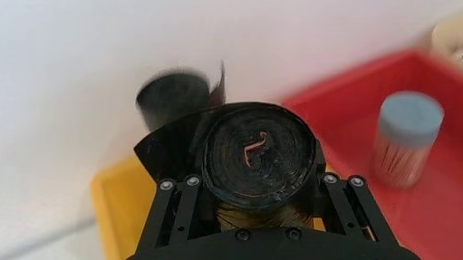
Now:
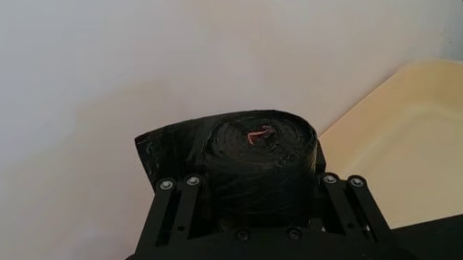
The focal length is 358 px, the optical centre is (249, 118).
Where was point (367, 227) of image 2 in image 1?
on the gripper
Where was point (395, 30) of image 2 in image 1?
out of view
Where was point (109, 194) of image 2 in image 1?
out of view
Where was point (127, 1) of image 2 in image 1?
out of view
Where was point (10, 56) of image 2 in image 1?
out of view
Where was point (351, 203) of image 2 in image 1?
on the gripper
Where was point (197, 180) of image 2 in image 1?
on the gripper
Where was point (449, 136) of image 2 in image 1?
out of view
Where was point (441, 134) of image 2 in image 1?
out of view
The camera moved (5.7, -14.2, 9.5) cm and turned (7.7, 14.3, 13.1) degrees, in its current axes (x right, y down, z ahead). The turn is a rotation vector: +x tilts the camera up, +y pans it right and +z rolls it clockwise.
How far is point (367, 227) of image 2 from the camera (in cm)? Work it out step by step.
Same point in image 1: it moves with the camera, so can't triangulate
Estimated depth ~ 13.8 cm
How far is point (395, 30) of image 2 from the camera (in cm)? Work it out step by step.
Same point in image 1: out of view, so can't triangulate
Estimated depth ~ 47.3 cm
